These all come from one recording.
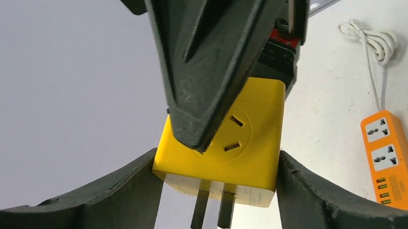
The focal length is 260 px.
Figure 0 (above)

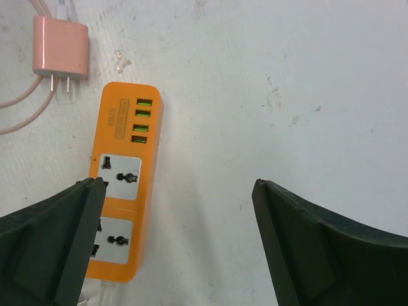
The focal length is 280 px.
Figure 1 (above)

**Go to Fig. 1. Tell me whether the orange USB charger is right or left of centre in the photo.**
left

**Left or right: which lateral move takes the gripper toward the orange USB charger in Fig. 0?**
right

